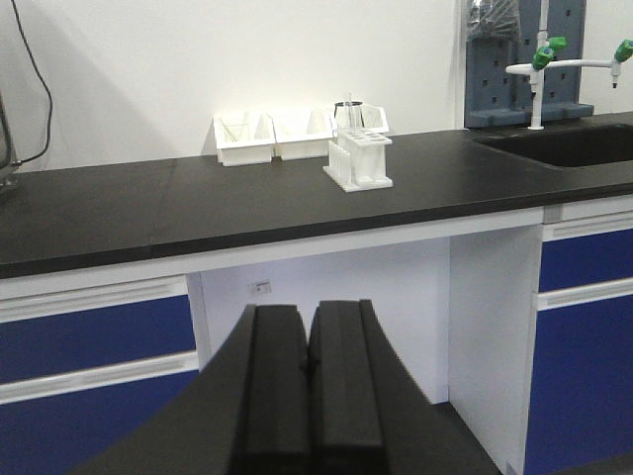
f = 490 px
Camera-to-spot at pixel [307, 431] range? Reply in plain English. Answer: Depth: 79 mm.
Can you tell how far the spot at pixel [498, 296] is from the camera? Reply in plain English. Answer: Close to 1104 mm.
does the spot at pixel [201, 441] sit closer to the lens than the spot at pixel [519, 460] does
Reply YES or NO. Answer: YES.
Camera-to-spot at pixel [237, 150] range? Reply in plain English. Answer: It's about 1287 mm away.
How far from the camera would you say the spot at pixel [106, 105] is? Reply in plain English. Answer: 1398 mm from the camera.
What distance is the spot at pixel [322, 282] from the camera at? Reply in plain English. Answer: That's 1272 mm.
